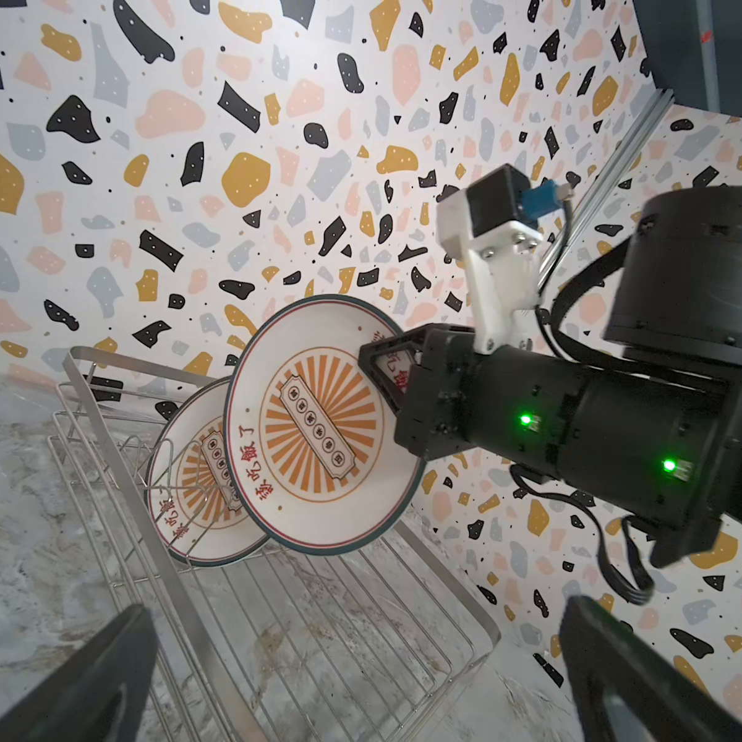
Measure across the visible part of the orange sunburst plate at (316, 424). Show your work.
True size ≈ 18.0 cm
Opposite edges: (298, 301), (341, 552)
Apparent size = sqrt((341 - 298)^2 + (552 - 301)^2) = 255 px
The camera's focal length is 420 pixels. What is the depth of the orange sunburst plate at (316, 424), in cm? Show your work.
Depth = focal length * true size / apparent size = 420 * 18.0 / 255 = 29.6 cm
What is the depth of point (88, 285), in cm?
50.1
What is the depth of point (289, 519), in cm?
31.4
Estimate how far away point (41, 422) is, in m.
0.45
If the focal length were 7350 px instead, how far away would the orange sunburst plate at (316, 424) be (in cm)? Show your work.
Depth = focal length * true size / apparent size = 7350 * 18.0 / 255 = 518.8 cm
